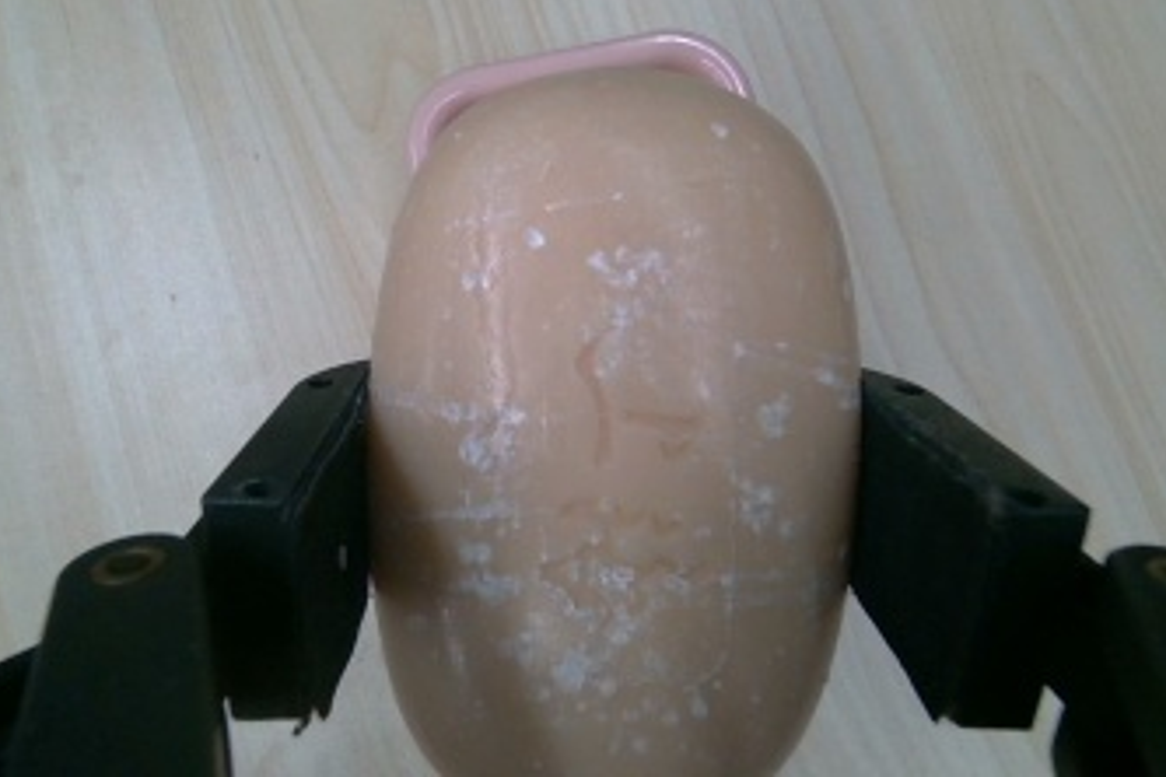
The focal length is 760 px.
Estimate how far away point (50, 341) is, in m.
0.21
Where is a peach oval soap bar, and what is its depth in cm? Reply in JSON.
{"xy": [614, 386], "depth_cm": 6.8}
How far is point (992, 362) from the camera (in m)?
0.21
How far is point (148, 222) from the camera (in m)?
0.21
